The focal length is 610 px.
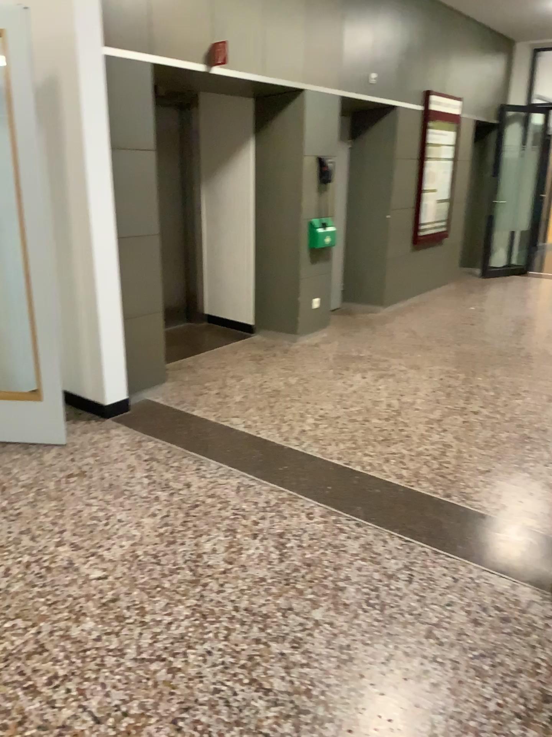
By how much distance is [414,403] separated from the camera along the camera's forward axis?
4105mm

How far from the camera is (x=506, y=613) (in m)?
2.17

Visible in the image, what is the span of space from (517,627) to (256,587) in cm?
93

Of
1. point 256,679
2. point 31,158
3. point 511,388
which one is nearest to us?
point 256,679

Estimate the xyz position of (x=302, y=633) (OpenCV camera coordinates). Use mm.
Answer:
(91, 921, 2068)

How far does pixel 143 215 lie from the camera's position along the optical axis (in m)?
3.69

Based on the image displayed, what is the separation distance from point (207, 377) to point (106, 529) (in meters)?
1.99

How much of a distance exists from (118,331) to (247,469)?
47.4 inches

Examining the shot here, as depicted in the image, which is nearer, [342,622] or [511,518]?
[342,622]

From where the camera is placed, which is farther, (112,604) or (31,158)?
(31,158)

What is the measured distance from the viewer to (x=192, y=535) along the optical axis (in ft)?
8.54

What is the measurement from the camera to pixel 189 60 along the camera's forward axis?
3.78 meters

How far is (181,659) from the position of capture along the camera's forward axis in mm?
1950

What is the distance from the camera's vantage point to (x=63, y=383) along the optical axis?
4004mm

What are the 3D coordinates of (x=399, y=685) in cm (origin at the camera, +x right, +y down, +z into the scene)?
(38, 99, 188)

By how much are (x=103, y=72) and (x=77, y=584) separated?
8.50 ft

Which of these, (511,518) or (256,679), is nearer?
(256,679)

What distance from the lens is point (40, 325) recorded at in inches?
145

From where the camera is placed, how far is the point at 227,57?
4070 mm

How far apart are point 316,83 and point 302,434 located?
2853 mm

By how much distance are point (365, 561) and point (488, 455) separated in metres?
1.27

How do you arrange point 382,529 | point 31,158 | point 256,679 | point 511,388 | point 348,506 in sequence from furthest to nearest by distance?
point 511,388 > point 31,158 > point 348,506 > point 382,529 > point 256,679

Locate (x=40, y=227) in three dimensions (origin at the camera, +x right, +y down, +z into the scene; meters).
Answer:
(-1.34, -0.76, 3.49)
